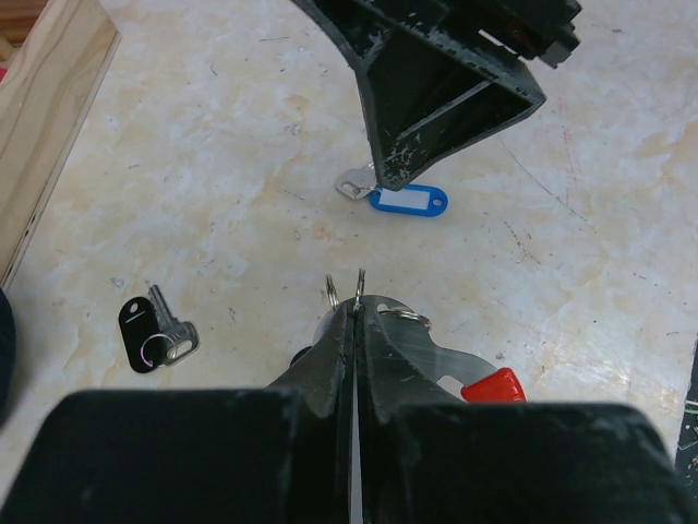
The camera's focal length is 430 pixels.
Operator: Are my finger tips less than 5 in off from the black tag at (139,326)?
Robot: Nope
